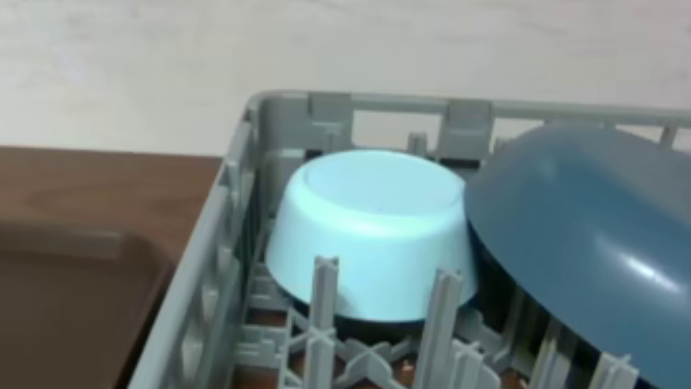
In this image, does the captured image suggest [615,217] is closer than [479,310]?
Yes

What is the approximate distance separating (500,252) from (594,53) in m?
0.347

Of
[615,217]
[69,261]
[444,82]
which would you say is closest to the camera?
[615,217]

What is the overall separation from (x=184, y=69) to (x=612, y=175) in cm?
38.5

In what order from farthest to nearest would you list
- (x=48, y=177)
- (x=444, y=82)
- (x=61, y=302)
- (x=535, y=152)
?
(x=444, y=82)
(x=48, y=177)
(x=61, y=302)
(x=535, y=152)

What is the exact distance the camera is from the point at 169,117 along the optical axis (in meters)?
0.606

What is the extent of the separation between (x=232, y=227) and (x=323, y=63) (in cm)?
27.8

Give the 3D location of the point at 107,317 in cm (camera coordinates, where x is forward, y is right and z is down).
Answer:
(38.2, -14.2, 7.3)

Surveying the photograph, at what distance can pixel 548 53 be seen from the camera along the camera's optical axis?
0.596m

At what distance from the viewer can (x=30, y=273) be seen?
0.420m

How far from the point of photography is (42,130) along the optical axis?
607 mm

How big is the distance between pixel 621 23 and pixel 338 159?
1.044 ft

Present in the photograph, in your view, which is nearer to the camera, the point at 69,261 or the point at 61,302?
the point at 61,302

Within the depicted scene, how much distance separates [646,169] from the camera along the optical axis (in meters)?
0.349

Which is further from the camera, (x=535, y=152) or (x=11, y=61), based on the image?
(x=11, y=61)

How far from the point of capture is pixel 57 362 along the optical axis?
341 millimetres

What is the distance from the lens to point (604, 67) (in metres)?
0.602

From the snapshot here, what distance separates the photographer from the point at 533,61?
598 mm

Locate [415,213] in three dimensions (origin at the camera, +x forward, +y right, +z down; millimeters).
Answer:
(335, 32, 10)

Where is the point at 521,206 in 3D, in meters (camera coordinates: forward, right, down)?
(0.316, 0.076, 0.006)

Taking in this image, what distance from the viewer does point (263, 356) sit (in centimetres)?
35.2

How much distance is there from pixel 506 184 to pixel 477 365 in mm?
112

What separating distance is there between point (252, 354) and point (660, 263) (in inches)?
7.58
